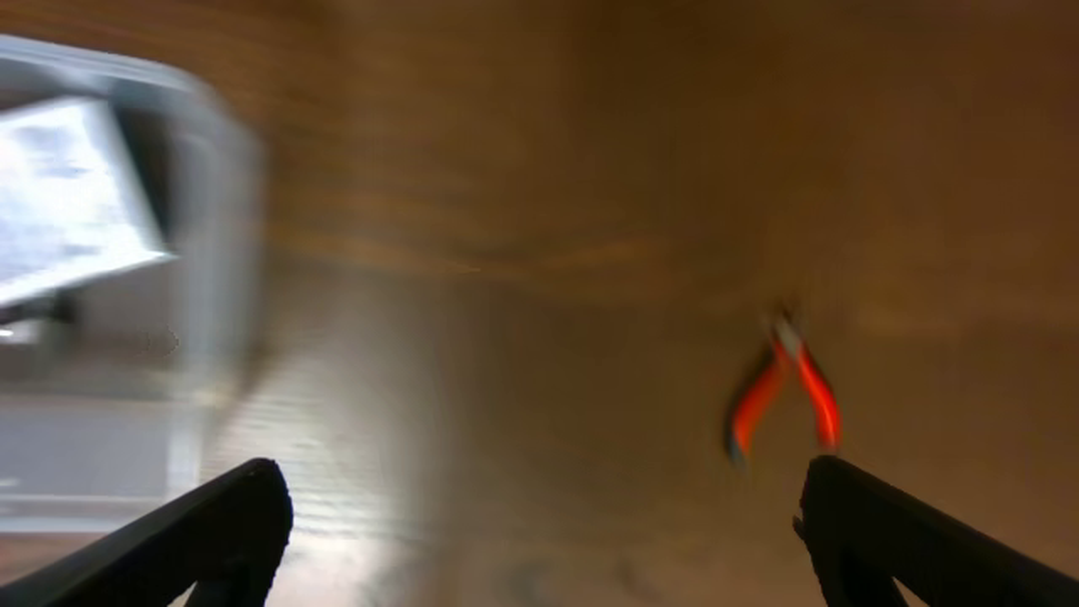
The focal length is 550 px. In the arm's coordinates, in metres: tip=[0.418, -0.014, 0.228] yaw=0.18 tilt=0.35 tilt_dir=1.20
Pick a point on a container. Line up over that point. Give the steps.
Container: at (103, 418)
Where the gripper would land: (460, 307)
Gap right in the image ≈ -0.200 m
Gap up in the image ≈ -0.061 m
Image right, in the arm's axes = (cos(yaw), sin(yaw)) = (cos(0.18), sin(0.18)) = (0.984, 0.179)
Image up, in the arm's axes = (-sin(yaw), cos(yaw)) = (-0.179, 0.984)
Move = gap right × image right + gap up × image up = -0.200 × (0.984, 0.179) + (-0.061) × (-0.179, 0.984) = (-0.186, -0.096) m
Target = tip + move = (0.418, -0.014) + (-0.186, -0.096) = (0.232, -0.110) m
Length of the move = √((-0.186)² + (-0.096)²) = 0.209 m
Lined up before moving (within 0.02 m)? 0.209 ≥ 0.02, so no
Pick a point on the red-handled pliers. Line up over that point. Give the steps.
Red-handled pliers: at (788, 353)
Where the gripper would land: (460, 307)
Gap right in the image ≈ 0.216 m
Gap up in the image ≈ -0.034 m
Image right, in the arm's axes = (cos(yaw), sin(yaw)) = (cos(0.18), sin(0.18)) = (0.984, 0.179)
Image up, in the arm's axes = (-sin(yaw), cos(yaw)) = (-0.179, 0.984)
Move = gap right × image right + gap up × image up = 0.216 × (0.984, 0.179) + (-0.034) × (-0.179, 0.984) = (0.219, 0.005) m
Target = tip + move = (0.418, -0.014) + (0.219, 0.005) = (0.637, -0.009) m
Length of the move = √(0.219² + 0.005²) = 0.219 m
Lined up before moving (within 0.02 m)? 0.219 ≥ 0.02, so no
